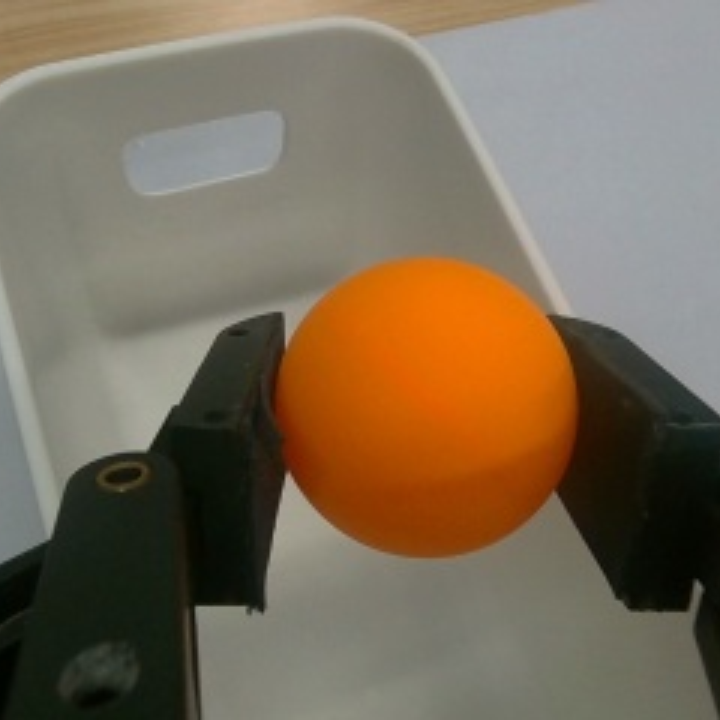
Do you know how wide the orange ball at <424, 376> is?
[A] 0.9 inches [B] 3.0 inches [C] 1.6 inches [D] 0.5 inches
[C]
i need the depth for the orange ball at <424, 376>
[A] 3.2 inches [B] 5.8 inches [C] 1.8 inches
[A]
